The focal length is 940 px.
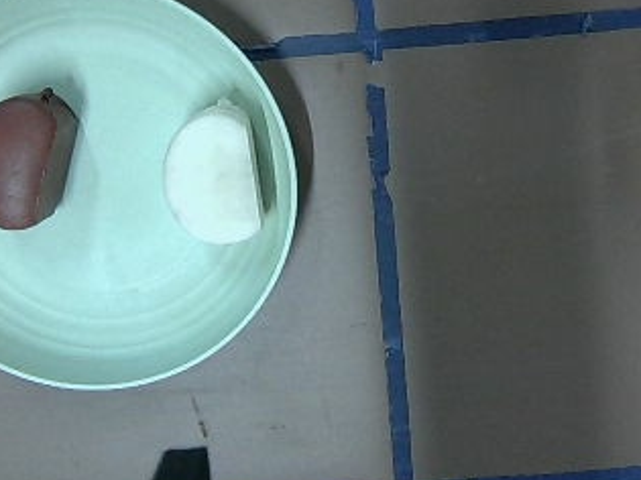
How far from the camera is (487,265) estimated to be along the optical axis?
47.8 centimetres

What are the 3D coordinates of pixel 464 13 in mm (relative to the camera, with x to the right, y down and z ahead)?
(70, -109, 445)

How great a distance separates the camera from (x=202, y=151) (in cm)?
42.7

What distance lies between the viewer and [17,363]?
0.474 m

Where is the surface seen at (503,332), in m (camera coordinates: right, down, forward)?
(0.094, 0.047, 0.487)

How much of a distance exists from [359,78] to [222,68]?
66 mm

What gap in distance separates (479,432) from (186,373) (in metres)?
0.156

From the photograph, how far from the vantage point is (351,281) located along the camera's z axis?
483 millimetres

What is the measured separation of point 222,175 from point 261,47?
70 millimetres

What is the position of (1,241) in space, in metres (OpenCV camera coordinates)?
(-0.159, 0.000, 0.478)

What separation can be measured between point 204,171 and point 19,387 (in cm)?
16.7

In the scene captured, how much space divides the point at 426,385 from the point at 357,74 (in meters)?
0.165

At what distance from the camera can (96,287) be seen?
483mm

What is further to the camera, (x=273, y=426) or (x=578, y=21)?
(x=273, y=426)

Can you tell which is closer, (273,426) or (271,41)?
(271,41)

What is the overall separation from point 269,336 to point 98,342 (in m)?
0.085

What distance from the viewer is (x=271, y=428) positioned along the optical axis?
50.6 cm

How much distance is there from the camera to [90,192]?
0.471 metres

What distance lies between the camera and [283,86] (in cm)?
45.8

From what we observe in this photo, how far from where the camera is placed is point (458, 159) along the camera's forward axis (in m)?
0.465
